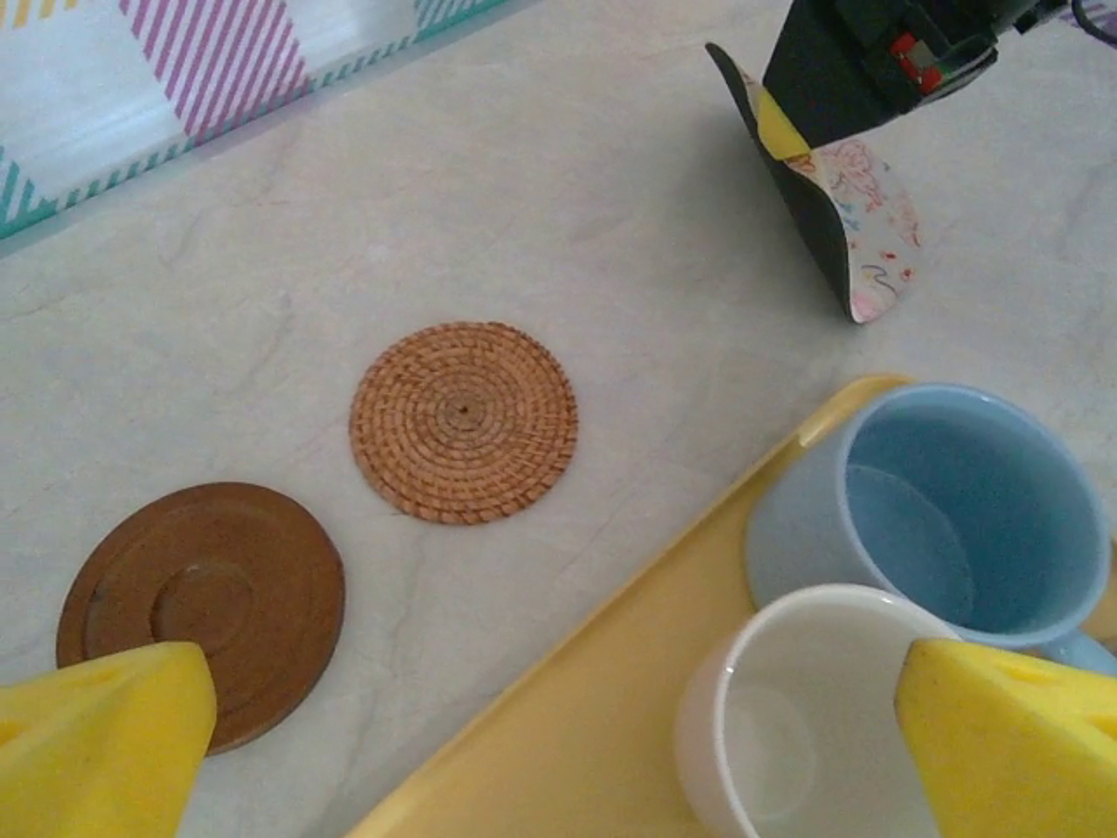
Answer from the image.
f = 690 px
> Robot gripper fingers open to 19 centimeters: is the brown coaster at pixel (463, 419) too wide to fit between them? Reply YES or NO.
NO.
> In relation to the blue cup, is the brown coaster at pixel (463, 419) right or left in the image?
Left.
